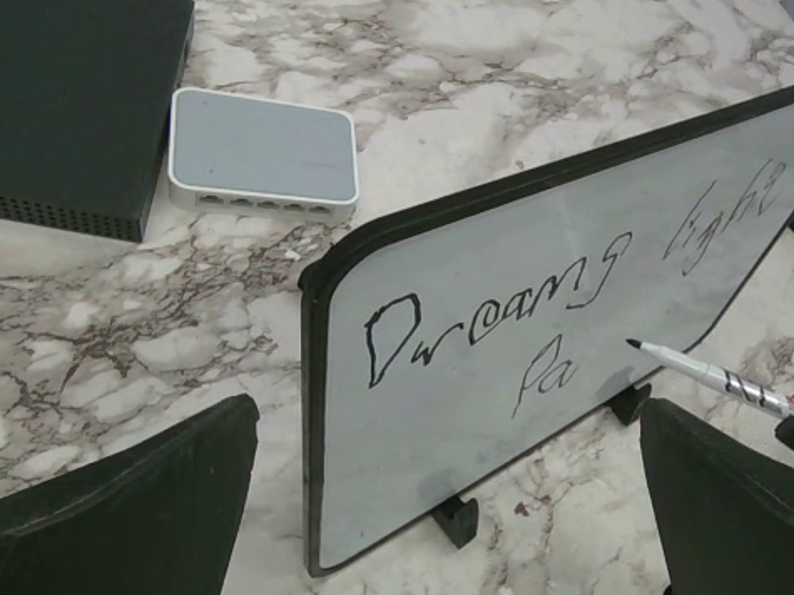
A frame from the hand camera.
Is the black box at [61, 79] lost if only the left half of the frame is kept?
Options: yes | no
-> no
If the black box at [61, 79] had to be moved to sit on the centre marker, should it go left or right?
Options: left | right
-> right
